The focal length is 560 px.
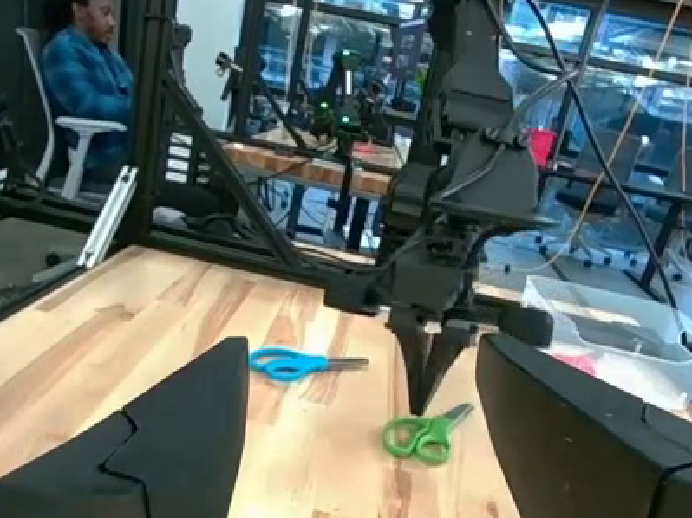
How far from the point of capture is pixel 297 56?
3570mm

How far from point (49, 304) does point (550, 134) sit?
3.69 m

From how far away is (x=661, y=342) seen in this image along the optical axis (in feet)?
2.36

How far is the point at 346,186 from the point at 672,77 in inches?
128.60

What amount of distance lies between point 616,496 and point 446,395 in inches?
19.97

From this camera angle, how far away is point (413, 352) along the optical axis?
18.29 inches

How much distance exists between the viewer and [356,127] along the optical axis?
192.9 cm

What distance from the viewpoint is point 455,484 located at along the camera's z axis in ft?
1.41

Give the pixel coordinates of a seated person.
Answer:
(92,66)

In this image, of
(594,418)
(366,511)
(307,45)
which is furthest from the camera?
(307,45)

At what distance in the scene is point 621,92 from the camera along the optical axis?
3.93 meters

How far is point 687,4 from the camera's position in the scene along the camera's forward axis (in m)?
3.75

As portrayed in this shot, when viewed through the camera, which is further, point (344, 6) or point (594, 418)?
point (344, 6)

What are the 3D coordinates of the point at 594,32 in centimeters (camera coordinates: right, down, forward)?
(164.6, -151.0, 383.7)

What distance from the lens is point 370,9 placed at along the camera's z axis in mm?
3866

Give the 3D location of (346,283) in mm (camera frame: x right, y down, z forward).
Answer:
(-1, 21, 489)

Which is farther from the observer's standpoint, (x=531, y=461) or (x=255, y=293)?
(x=255, y=293)

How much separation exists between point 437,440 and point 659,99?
4.18 metres
